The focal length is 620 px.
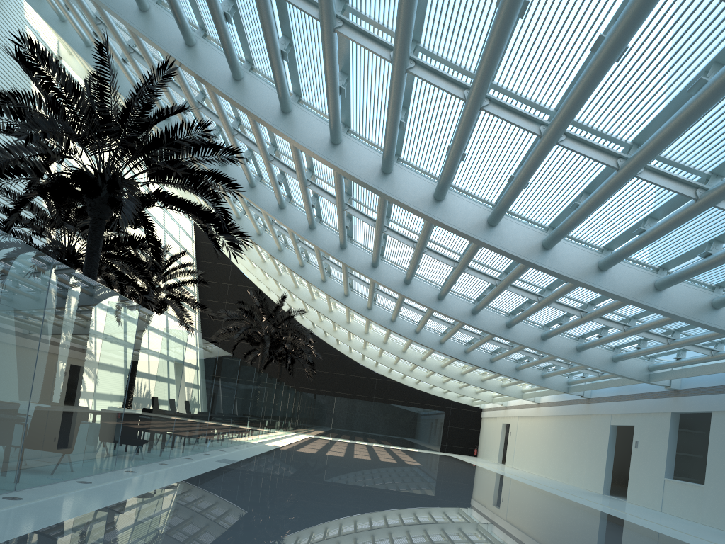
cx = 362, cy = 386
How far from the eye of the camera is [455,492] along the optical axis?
561 inches

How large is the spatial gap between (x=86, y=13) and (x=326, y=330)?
2219 cm

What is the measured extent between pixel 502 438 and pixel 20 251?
3090cm

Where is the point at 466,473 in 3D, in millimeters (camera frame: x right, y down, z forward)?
(3711, 3097, 22086)

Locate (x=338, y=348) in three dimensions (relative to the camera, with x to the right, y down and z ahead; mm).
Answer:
(-1597, -2534, 40358)

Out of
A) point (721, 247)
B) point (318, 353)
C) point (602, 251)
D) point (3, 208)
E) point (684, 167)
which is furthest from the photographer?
point (318, 353)

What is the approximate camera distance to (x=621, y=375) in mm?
15963

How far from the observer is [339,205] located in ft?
42.0

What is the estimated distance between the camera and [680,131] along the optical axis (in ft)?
19.3

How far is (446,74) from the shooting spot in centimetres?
700

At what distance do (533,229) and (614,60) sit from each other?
461 centimetres

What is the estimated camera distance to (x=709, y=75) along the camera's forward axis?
5419 mm

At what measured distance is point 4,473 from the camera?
21.6 feet

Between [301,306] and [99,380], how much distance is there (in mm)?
26058

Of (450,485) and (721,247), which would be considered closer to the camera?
(721,247)

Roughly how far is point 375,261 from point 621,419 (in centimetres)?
961

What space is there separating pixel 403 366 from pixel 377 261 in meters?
18.9

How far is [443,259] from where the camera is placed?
43.1 feet

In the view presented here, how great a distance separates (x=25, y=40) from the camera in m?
9.33

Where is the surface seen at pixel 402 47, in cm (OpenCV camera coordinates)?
(43, -363, 661)

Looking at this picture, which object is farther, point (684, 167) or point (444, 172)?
point (444, 172)

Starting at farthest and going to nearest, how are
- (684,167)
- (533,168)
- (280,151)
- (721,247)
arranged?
1. (280,151)
2. (721,247)
3. (533,168)
4. (684,167)

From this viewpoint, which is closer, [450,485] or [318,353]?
[450,485]
